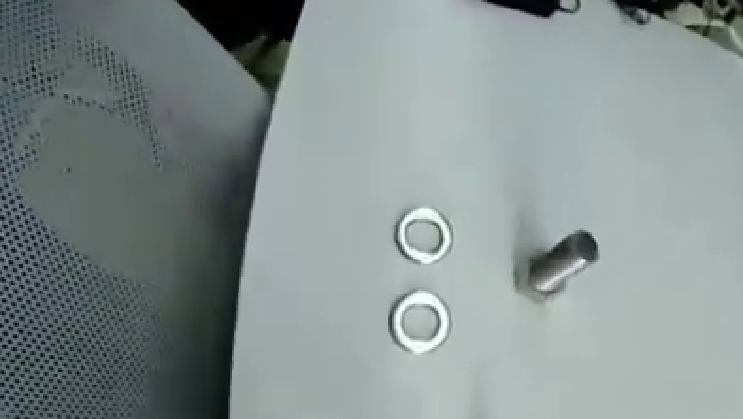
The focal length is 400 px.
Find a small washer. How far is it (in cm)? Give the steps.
Position in the image: (419, 346)
Edge pixels: (393, 335), (445, 309)
Size in the image = √((445 - 393)² + (335 - 309)²) = 58 px
Actual size ≈ 3.5 cm
Distance from the camera = focal length · actual size / size in the image = 400 · 3.5 / 58 = 24.1 cm
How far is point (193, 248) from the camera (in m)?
0.24
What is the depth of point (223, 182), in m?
0.26
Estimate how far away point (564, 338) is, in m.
0.23
